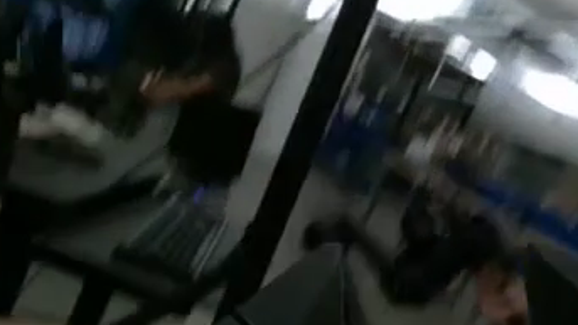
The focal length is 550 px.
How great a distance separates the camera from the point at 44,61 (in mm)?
530

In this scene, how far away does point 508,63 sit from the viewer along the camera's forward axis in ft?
13.233

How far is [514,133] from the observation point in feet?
12.461

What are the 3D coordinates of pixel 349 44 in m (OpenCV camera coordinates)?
(0.069, -0.131, 0.604)

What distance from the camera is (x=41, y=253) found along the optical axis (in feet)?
3.263

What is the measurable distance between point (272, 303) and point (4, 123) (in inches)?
21.12

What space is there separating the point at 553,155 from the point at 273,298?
4139mm

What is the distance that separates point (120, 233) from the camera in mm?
1097

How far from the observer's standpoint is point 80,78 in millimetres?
577

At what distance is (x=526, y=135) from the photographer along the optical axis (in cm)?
380.0

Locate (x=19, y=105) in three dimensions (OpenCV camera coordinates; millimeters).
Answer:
(-238, -51, 537)

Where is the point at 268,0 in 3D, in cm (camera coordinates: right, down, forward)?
(-10.8, -99.0, 341.3)

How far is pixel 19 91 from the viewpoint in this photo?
1.737 feet

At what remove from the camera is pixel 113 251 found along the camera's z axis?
40.42 inches

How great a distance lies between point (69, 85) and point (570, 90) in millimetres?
4124
